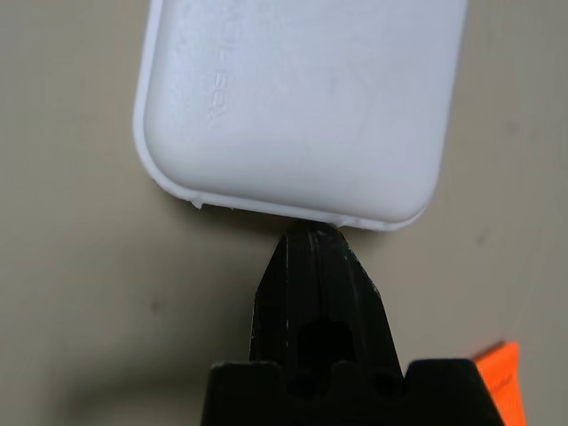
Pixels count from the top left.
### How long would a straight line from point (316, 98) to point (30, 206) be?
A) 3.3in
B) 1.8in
A

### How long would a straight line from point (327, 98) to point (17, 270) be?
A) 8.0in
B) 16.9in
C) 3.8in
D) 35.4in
C

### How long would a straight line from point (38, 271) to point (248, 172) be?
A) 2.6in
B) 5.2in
A

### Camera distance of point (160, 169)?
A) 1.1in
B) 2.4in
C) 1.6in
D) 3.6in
D

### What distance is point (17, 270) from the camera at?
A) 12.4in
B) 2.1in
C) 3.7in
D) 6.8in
C

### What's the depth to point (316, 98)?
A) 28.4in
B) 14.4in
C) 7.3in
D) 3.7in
D

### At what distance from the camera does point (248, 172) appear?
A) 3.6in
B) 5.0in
A

